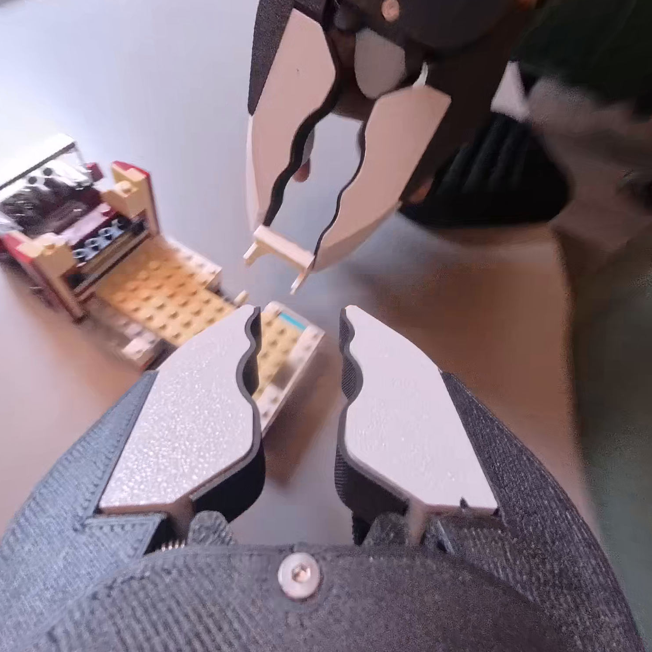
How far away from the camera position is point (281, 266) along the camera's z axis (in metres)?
0.226

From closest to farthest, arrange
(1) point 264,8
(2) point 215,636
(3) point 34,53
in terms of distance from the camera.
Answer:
(2) point 215,636 < (1) point 264,8 < (3) point 34,53

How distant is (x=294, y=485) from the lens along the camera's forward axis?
169 mm

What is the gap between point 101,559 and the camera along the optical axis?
52mm

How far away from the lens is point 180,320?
0.553ft

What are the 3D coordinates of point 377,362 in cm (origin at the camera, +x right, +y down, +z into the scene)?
(1.4, 1.0, 9.8)

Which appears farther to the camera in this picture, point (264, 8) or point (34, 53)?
point (34, 53)

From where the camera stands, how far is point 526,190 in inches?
11.76

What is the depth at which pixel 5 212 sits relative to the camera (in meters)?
0.149

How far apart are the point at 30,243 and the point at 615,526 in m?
0.312

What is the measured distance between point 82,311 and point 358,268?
0.537 feet

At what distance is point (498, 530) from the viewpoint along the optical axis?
0.200 feet

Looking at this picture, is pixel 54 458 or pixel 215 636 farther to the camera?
pixel 54 458

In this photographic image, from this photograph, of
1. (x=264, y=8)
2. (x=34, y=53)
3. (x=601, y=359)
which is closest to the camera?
(x=264, y=8)

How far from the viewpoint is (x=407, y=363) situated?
0.099 m

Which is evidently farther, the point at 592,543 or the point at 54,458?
the point at 54,458

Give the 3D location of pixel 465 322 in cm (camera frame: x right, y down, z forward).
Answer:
(9.3, -0.2, 24.6)

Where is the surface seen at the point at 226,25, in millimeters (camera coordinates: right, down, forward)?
(-96, -283, 334)

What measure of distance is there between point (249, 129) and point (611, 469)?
0.259 m

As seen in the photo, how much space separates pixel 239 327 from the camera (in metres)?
0.110

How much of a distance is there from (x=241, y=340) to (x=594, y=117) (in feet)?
9.333

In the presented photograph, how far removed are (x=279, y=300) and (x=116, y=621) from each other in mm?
180
